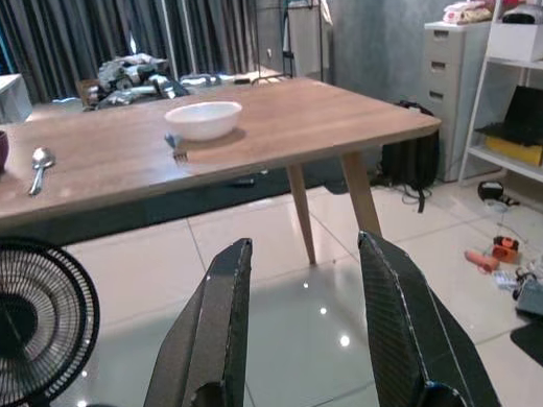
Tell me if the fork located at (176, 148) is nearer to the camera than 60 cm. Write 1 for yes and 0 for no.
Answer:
0
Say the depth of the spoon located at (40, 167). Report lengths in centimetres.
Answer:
73.3
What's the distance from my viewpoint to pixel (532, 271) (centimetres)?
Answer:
136.9
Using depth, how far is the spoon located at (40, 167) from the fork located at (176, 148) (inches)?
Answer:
9.3
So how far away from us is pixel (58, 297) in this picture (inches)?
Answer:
32.2
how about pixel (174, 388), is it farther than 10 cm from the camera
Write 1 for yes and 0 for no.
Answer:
0
